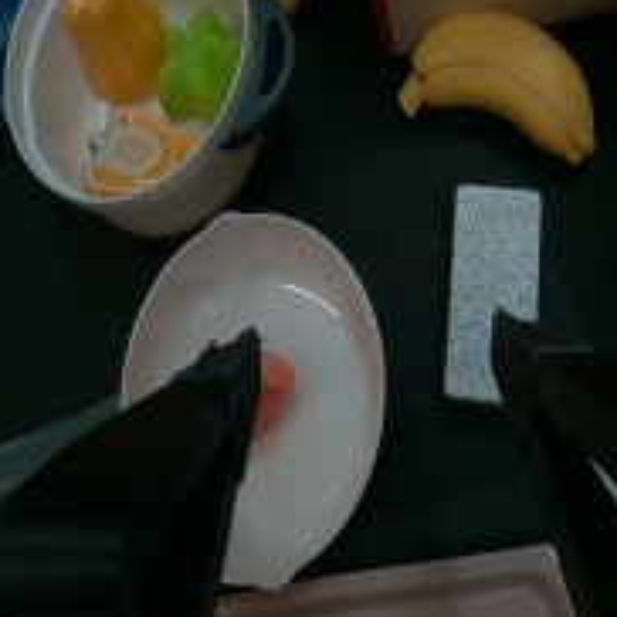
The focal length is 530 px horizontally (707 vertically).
white plate position in the image	(323, 394)
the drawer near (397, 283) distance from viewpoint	no drawer in this image
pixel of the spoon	not in view
